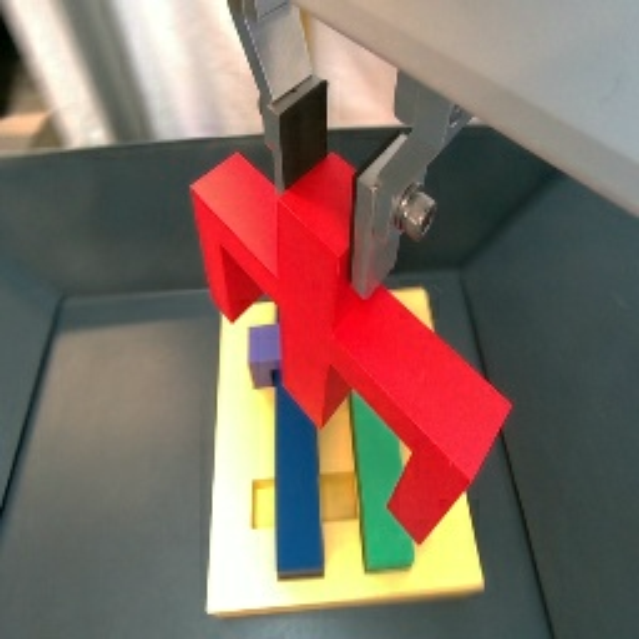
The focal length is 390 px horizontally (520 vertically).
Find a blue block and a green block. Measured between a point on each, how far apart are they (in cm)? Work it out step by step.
Blue block: at (298, 517), depth: about 31.9 cm
Green block: at (388, 545), depth: about 30.9 cm
Difference in the image plane: about 7.3 cm
Depth difference = 31.9 - 30.9 = 1.0 cm
Straight-line distance = sqrt(difference in the image plane^2 + depth difference^2) = sqrt(7.3^2 + 1.0^2) = 7.4 cm
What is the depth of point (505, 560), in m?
0.377
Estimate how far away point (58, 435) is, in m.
0.436
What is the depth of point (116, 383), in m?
0.462
